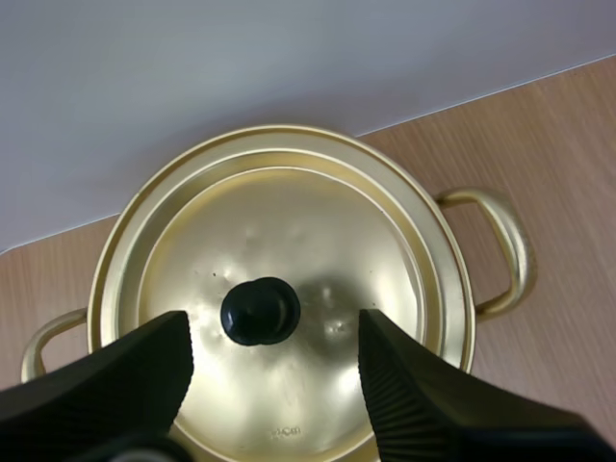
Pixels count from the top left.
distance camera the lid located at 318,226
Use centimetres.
16.2 cm

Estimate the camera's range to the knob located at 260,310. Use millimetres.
137 mm

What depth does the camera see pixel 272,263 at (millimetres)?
162 mm

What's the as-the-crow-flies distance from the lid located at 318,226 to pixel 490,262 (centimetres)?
11.9 cm

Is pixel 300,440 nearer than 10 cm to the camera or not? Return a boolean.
false

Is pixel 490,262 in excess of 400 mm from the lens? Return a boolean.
false

